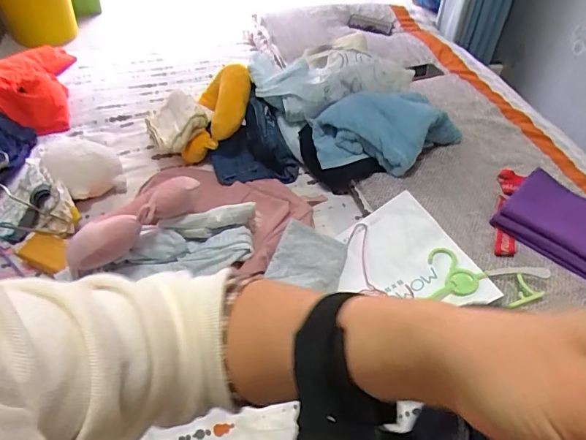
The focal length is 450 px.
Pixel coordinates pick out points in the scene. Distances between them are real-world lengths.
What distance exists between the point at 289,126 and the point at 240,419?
79.7 cm

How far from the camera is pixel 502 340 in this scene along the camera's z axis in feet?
0.57

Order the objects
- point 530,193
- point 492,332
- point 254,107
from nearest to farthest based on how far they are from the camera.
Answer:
point 492,332
point 530,193
point 254,107

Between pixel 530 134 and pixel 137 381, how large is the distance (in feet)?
4.54

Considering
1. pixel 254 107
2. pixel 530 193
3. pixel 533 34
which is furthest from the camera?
pixel 533 34

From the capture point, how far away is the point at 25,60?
4.741ft

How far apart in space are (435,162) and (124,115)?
0.94 meters

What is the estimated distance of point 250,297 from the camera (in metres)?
0.29

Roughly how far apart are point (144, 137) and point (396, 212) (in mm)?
723

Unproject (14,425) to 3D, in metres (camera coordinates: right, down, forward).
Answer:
(-0.107, 0.079, 0.175)

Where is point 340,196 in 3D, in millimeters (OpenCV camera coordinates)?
(122, -62, 1178)

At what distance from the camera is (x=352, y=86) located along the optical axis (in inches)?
53.27

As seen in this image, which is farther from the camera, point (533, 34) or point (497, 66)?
point (497, 66)

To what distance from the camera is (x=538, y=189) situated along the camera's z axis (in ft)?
3.49

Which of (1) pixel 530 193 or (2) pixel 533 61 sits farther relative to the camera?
(2) pixel 533 61

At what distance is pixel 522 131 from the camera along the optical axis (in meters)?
1.34

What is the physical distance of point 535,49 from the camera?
1.98m

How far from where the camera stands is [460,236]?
98.9 cm

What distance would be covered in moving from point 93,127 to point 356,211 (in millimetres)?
833

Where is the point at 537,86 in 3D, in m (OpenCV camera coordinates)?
(1.099, -0.600, 2.039)

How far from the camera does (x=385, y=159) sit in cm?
111.0

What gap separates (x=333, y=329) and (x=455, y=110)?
1310 mm

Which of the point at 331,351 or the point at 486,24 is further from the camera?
the point at 486,24
